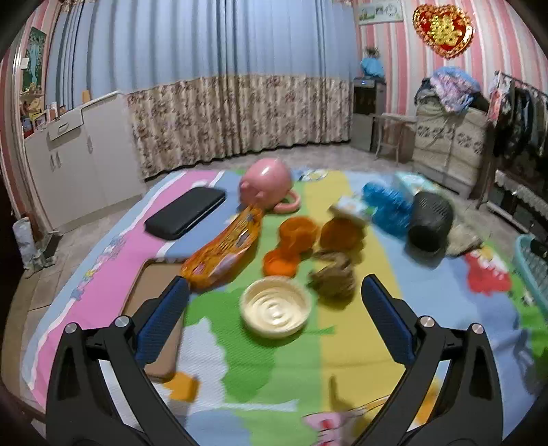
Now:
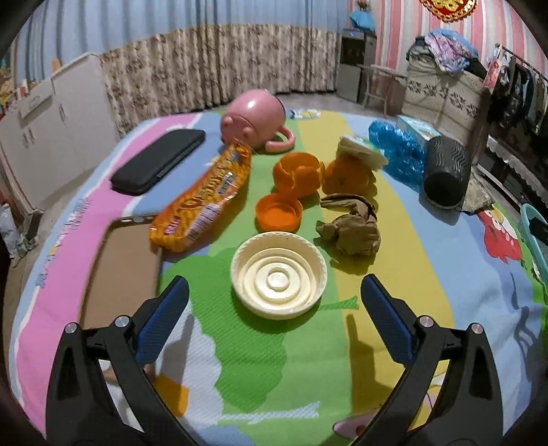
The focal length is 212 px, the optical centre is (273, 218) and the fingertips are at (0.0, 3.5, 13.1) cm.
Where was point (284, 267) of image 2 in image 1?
[280, 302]
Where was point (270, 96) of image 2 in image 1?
[282, 162]
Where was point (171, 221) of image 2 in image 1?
[198, 265]
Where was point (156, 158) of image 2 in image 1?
[184, 211]
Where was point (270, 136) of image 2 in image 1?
[279, 199]
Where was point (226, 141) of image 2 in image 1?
[243, 202]
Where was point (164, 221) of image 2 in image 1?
[192, 264]
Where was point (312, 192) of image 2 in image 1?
[307, 249]
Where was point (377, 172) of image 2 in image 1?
[367, 229]
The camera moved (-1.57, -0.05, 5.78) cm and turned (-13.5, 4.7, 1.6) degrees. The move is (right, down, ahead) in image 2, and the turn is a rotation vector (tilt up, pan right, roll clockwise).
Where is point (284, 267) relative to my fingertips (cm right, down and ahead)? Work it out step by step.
In image 1: (280, 302)
Lens distortion: too large to triangulate
Estimated depth ~ 14.3 cm
Right of the camera = (x - centre x) * depth / focal length = (284 - 273) * 14.3 / 212 = 0.7 cm
Down from the camera = (y - centre y) * depth / focal length = (267 - 218) * 14.3 / 212 = 3.3 cm
From the fingertips = (right, down, depth) - fingertips = (0.7, 3.3, 14.3) - (0.0, 3.5, 13.1) = (0.7, -0.2, 1.2) cm
Between the fingers? maybe
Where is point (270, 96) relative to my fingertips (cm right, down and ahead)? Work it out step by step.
In image 1: (282, 162)
Lens distortion: too large to triangulate
Estimated depth ~ 25.0 cm
Right of the camera ~ -0.4 cm
Down from the camera ~ -16.2 cm
From the fingertips = (right, down, depth) - fingertips = (-0.4, -16.2, 25.0) - (0.0, 3.5, 13.1) = (-0.4, -19.7, 11.9) cm
Between the fingers? no
